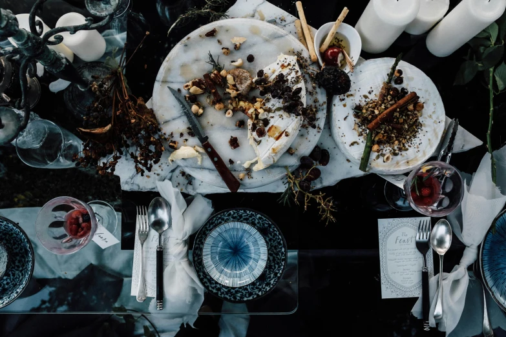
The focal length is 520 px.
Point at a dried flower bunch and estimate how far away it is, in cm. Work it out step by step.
Pixel: (120, 126)
Endpoints: (112, 173), (123, 51)
Apparent size = √((123 − 112)² + (173 − 51)²) = 122 px
True size ≈ 21.6 cm
Distance = focal length × true size ÷ apparent size = 520 × 21.6 ÷ 122 = 92.1 cm
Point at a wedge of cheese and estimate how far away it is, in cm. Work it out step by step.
Pixel: (277, 116)
Endpoints: (264, 168), (291, 57)
Apparent size = √((291 − 264)² + (168 − 57)²) = 114 px
True size ≈ 20.4 cm
Distance = focal length × true size ÷ apparent size = 520 × 20.4 ÷ 114 = 93.1 cm
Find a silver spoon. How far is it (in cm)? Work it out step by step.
Pixel: (159, 226)
Endpoints: (159, 197), (160, 309)
Apparent size = √((160 − 159)² + (309 − 197)²) = 112 px
True size ≈ 21.0 cm
Distance = focal length × true size ÷ apparent size = 520 × 21.0 ÷ 112 = 97.5 cm
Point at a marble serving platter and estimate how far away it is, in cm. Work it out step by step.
Pixel: (217, 121)
Endpoints: (214, 22), (247, 188)
Apparent size = √((247 − 214)² + (188 − 22)²) = 169 px
True size ≈ 31.1 cm
Distance = focal length × true size ÷ apparent size = 520 × 31.1 ÷ 169 = 95.7 cm
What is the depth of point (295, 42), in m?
0.950
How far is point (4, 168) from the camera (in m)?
1.012
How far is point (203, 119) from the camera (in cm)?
95.7
